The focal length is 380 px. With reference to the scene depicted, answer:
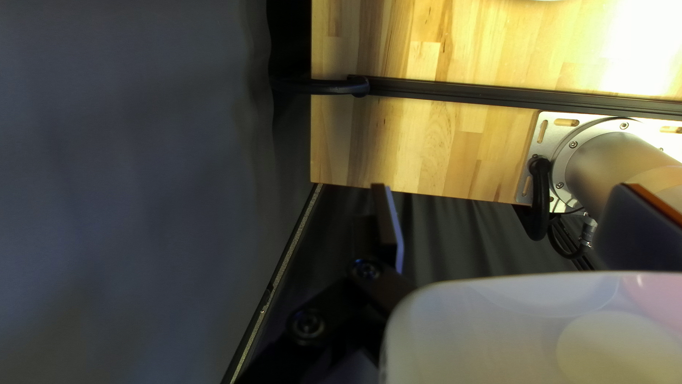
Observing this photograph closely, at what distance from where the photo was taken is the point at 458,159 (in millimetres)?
502

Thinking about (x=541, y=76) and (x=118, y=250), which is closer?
(x=118, y=250)

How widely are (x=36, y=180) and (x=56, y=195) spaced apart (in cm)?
1.8

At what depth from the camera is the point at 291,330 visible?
0.309ft

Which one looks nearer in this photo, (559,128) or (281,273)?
(559,128)

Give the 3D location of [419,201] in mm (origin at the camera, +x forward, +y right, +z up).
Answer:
(762, 161, -3)

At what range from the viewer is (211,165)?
1.503 feet

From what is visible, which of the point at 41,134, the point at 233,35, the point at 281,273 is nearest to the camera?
the point at 41,134

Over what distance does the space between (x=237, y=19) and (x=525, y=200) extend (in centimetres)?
44.5

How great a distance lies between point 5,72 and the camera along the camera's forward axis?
22.5 centimetres

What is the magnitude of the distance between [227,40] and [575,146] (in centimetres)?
44.2

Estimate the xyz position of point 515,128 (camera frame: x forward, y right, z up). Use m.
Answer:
(0.471, 0.219, 0.089)

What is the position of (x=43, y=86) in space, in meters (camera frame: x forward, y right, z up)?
(0.249, -0.195, 0.075)

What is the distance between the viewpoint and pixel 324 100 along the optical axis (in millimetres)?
496

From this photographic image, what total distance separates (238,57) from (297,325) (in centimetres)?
47.4

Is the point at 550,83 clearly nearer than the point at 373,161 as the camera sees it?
Yes

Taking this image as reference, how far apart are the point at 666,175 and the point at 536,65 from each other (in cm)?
18.1

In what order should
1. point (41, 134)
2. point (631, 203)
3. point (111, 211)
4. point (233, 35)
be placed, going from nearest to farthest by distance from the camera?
point (631, 203) < point (41, 134) < point (111, 211) < point (233, 35)

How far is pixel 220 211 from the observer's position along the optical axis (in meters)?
0.493

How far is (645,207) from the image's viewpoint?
0.125 meters

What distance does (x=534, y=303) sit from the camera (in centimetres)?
7.2

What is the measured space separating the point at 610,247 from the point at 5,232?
0.325 m

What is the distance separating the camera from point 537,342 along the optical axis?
0.065m
